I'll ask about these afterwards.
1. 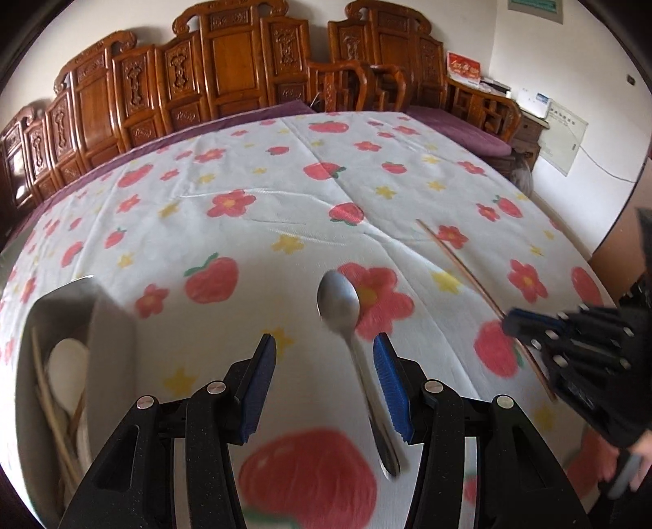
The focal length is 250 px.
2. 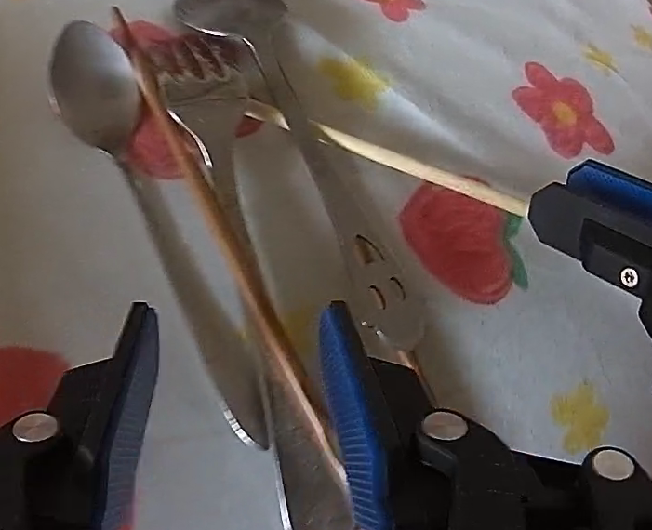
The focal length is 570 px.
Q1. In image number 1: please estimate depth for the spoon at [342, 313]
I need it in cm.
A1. Roughly 17.0 centimetres.

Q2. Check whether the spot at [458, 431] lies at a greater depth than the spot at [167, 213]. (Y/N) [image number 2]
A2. N.

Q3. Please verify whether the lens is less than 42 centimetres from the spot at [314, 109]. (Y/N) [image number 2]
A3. Y.

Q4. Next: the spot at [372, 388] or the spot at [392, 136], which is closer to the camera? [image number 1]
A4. The spot at [372, 388] is closest.

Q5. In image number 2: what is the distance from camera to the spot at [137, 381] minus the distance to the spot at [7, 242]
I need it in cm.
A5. Looks like -4.6 centimetres.

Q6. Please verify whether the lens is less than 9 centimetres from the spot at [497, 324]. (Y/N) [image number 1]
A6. N.

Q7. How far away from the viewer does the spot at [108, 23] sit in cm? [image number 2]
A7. The camera is 18.9 centimetres from the spot at [108, 23].

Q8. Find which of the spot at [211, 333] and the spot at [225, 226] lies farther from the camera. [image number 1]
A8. The spot at [225, 226] is deeper.

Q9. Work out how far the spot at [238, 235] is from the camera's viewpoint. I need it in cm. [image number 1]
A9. It's about 22.5 centimetres away.

